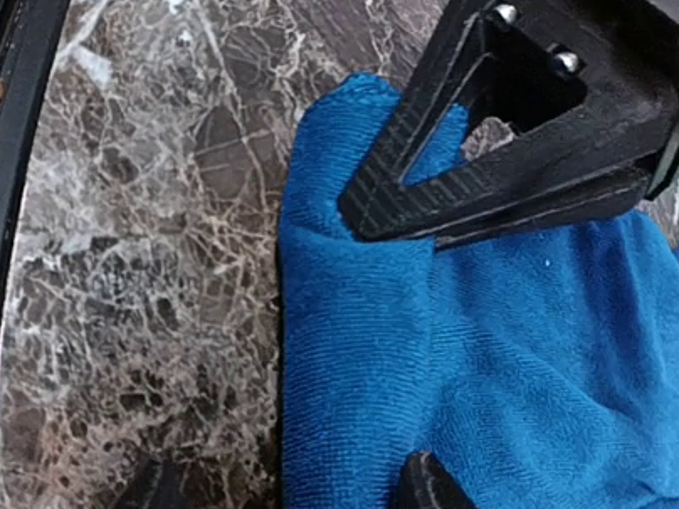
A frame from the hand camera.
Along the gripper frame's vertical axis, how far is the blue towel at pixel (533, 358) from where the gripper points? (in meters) down 0.025 m
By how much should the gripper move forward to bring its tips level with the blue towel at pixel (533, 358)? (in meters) 0.056 m
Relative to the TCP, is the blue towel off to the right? yes
